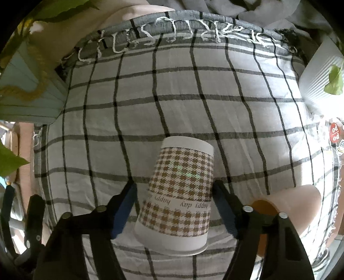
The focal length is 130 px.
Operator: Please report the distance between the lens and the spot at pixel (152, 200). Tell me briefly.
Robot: 9.2 centimetres or so.
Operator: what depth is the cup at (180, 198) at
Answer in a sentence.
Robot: The cup at (180, 198) sits about 8.8 centimetres away.
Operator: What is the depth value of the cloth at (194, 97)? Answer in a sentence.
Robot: It's about 16.0 centimetres away.
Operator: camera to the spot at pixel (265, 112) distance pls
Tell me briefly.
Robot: Approximately 15.2 centimetres.
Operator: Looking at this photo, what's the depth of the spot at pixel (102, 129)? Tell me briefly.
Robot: 16.1 centimetres or so.
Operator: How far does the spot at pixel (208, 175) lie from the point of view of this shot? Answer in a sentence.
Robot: It's roughly 10.4 centimetres from the lens.
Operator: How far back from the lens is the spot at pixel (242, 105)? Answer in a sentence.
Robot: It's 15.5 centimetres away.
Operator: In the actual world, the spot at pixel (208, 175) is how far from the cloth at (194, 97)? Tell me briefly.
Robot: About 10.4 centimetres.
